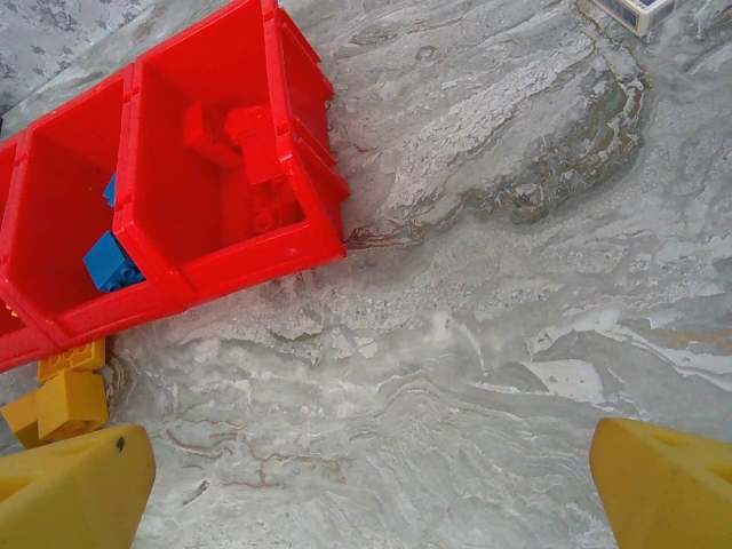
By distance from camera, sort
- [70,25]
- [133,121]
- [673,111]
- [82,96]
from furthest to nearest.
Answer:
[70,25], [82,96], [133,121], [673,111]

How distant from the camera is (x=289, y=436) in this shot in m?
0.270

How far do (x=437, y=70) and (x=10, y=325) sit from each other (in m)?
0.437

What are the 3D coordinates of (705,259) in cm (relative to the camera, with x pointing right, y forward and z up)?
(15.8, 20.7, 0.7)

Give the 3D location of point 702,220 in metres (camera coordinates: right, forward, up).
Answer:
(0.161, 0.212, 0.026)

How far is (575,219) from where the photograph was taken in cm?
23.7

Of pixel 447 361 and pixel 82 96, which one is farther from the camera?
pixel 82 96

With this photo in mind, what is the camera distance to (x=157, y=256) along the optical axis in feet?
0.900

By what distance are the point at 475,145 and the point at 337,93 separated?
12.2cm

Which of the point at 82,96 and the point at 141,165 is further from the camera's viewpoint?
the point at 82,96

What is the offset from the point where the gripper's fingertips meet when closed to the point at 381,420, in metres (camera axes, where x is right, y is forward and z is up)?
(0.007, 0.156, -0.046)

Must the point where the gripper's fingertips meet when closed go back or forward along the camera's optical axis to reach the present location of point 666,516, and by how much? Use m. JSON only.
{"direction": "back", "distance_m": 0.022}

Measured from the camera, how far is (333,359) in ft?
0.894

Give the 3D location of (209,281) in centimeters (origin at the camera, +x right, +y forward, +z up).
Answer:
(-9.8, 27.8, -0.4)

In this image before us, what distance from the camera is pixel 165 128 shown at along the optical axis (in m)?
0.310

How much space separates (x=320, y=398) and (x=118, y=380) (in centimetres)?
18.2

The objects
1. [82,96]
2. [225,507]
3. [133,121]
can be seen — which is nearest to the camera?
[225,507]

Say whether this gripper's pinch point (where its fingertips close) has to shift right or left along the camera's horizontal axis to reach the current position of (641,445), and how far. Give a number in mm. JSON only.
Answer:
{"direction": "right", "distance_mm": 47}

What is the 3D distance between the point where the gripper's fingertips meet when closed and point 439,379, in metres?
0.155

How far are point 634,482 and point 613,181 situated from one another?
0.640ft

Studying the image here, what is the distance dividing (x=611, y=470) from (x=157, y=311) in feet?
0.926

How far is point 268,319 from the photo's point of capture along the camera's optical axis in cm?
30.2

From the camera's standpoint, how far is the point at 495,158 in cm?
26.6

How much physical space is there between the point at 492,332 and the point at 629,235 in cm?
8.4

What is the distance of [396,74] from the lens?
0.317 meters

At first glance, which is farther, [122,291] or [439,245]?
[122,291]

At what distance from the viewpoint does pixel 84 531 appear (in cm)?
7.3
